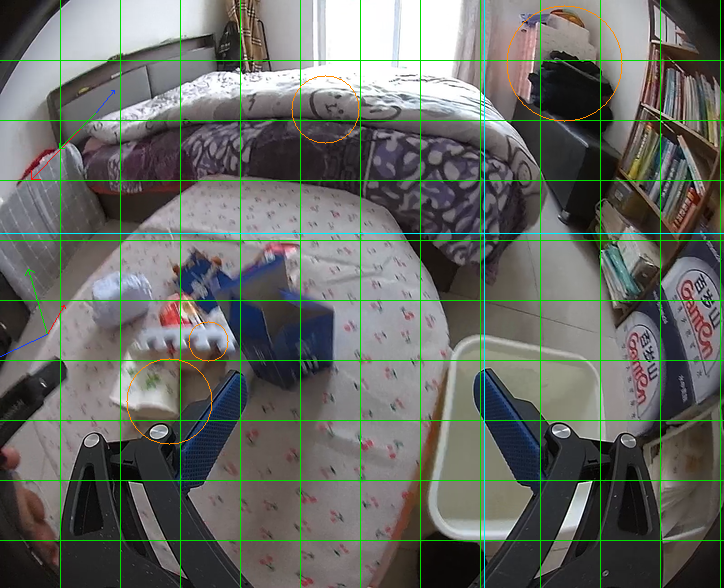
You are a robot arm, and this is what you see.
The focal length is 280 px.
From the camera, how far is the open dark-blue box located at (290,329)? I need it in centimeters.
About 18.9 centimeters.
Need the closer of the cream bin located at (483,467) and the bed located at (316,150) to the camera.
The cream bin.
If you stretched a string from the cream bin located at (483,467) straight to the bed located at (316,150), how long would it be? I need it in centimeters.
About 64.5 centimeters.
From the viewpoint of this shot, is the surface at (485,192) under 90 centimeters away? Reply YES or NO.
YES.
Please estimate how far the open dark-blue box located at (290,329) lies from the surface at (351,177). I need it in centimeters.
About 39.0 centimeters.
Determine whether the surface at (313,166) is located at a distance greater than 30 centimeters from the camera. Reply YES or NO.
YES.
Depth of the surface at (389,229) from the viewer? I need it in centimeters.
About 42.5 centimeters.
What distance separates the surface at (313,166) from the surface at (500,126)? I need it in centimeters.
About 39.7 centimeters.
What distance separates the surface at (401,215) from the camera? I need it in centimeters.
About 51.1 centimeters.
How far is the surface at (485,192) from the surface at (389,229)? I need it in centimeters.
About 18.9 centimeters.
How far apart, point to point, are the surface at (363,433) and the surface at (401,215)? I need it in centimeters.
About 40.0 centimeters.
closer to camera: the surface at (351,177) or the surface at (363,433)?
The surface at (363,433).
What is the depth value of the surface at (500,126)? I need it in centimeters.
About 45.2 centimeters.
